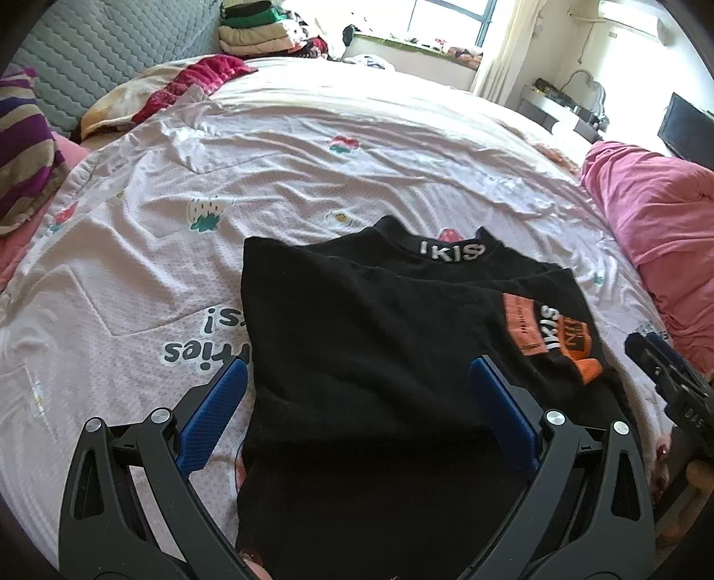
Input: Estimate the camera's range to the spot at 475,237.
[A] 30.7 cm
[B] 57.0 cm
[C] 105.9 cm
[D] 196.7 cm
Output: [A] 30.7 cm
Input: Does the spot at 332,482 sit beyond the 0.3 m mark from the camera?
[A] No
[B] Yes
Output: [A] No
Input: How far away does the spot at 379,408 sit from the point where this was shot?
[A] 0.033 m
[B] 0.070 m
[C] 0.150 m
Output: [C] 0.150 m
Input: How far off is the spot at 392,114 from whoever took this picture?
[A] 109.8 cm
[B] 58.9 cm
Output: [B] 58.9 cm
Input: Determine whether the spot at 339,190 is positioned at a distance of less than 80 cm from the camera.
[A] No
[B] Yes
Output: [B] Yes
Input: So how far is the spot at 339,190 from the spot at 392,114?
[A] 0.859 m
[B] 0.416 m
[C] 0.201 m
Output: [B] 0.416 m
